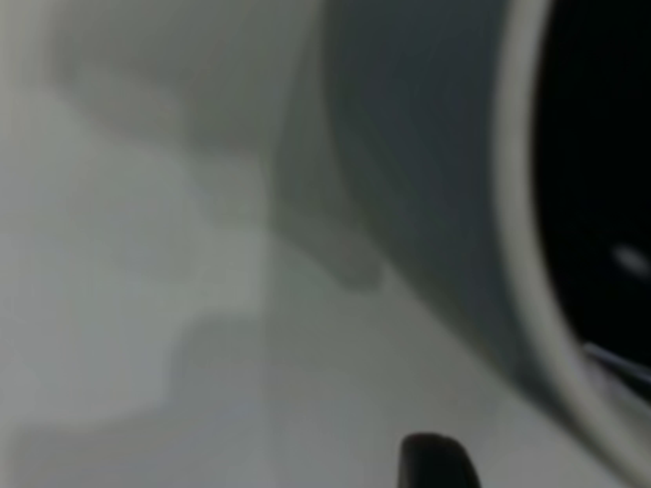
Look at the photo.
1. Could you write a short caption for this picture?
A blurry close-up of a grey, round-rimmed container with a dark interior on a pale surface.
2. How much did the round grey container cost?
Can't tell from the photo.
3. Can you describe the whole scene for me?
A rounded grey container with a paler rim and a very dark interior fills much of the right side, cut off by the frame. It is against a pale grey surface crossed by soft shadows, and a dark rounded tip, likely part of the gripper, pokes in at the bottom. The whole image is quite blurry.
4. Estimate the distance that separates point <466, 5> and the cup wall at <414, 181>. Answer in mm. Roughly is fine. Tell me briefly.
It comes to 29 millimetres.
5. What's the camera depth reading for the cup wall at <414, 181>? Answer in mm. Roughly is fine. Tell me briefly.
About 163 millimetres from the camera.
